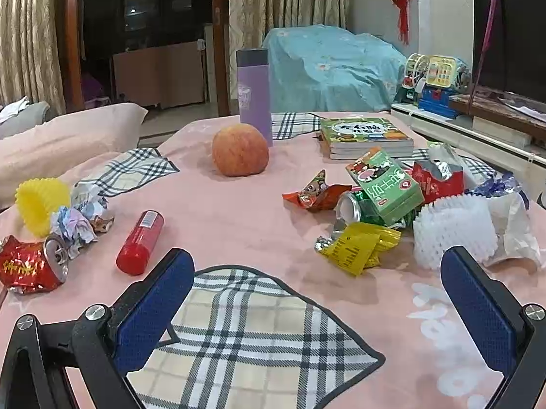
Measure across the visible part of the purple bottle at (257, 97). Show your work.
Real size ~ 5.9 cm
Edges: (238, 99), (269, 97)
Size in the image = sqrt((269 - 238)**2 + (99 - 97)**2) = 31 px
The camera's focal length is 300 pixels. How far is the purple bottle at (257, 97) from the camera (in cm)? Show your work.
Depth = focal length * real size / size in the image = 300 * 5.9 / 31 = 57.1 cm
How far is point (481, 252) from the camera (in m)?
0.240
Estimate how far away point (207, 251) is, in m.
0.295
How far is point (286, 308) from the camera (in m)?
0.221
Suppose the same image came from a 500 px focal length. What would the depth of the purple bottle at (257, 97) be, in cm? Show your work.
Depth = focal length * real size / size in the image = 500 * 5.9 / 31 = 95.2 cm
